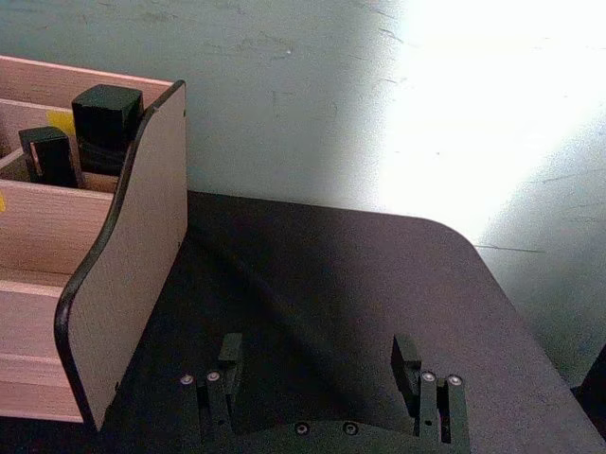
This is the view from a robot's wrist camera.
Please report the distance between the lens and the spot at 595,248.
a) 936 millimetres
b) 259 millimetres
c) 1780 millimetres
d) 492 millimetres
d
camera to the spot at 589,133 distance pls
a) 402 millimetres
b) 1699 millimetres
c) 1051 millimetres
d) 650 millimetres
a
Of the spot at 164,154 and the spot at 93,332, which one is farther from the camera?
a) the spot at 164,154
b) the spot at 93,332
a
